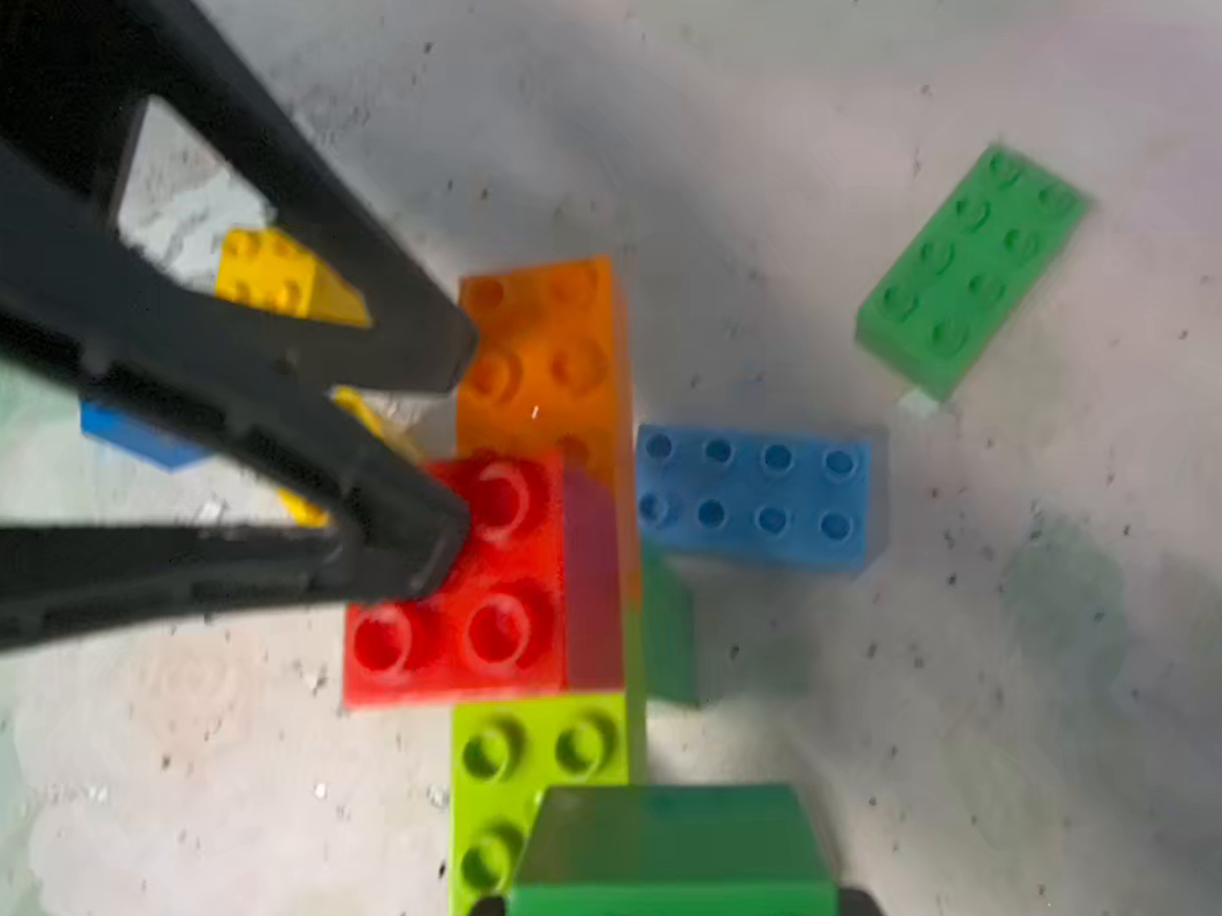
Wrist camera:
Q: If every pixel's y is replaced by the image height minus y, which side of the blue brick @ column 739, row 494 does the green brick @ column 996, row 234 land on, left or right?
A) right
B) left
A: A
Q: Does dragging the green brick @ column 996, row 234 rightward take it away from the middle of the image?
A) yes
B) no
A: A
